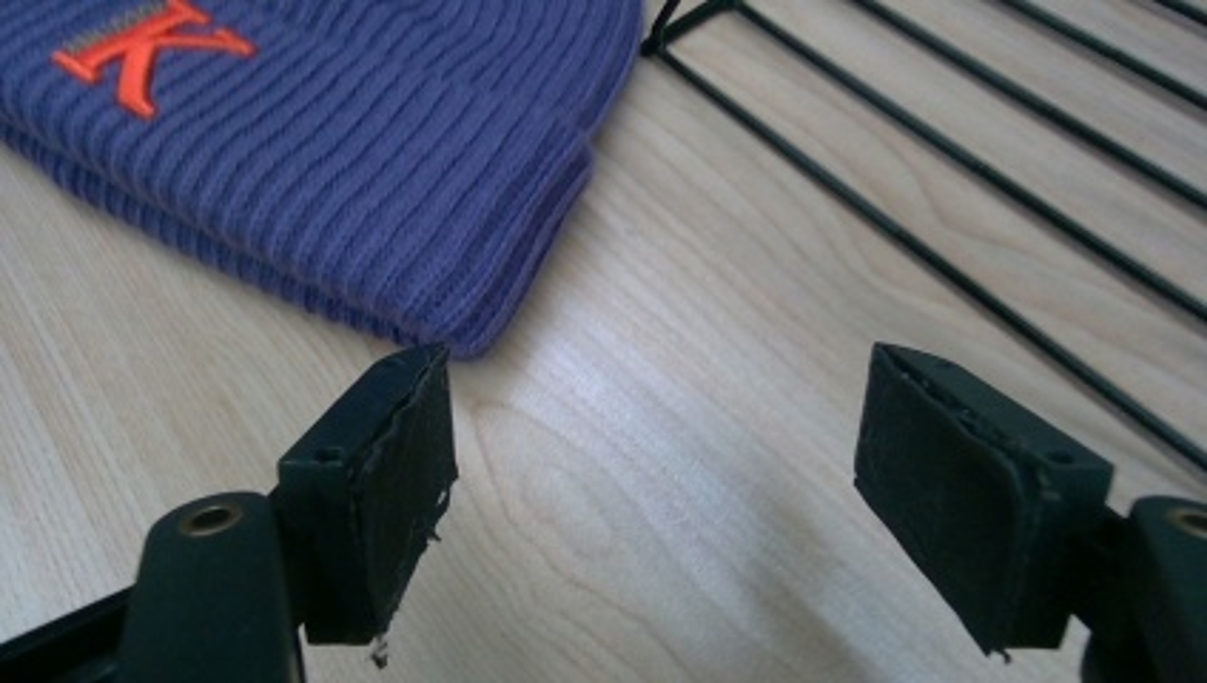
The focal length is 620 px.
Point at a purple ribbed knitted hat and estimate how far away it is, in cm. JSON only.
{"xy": [337, 143], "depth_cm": 15.4}
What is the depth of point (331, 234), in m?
0.142
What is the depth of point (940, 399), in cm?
7.9
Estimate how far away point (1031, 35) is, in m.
0.188
